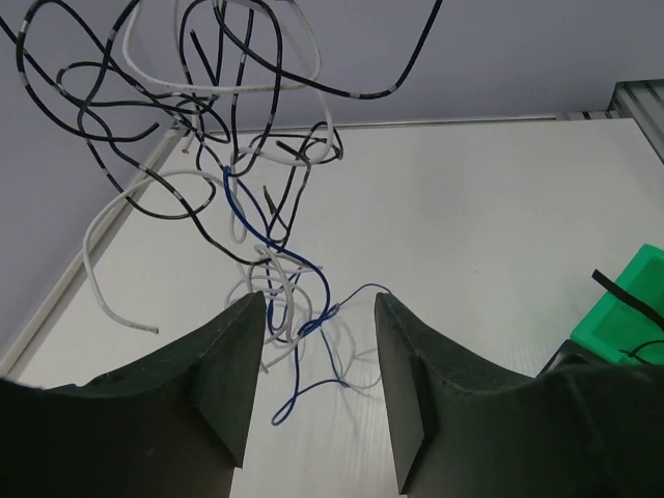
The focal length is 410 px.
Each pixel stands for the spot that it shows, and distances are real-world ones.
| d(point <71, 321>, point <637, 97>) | 81.5 centimetres |
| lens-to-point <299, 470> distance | 31.9 centimetres |
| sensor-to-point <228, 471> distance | 9.9 centimetres |
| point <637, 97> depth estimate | 59.1 centimetres |
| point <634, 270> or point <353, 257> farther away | point <353, 257> |
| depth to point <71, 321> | 45.1 centimetres |
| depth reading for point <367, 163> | 57.9 centimetres |
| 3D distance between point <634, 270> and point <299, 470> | 30.4 centimetres |
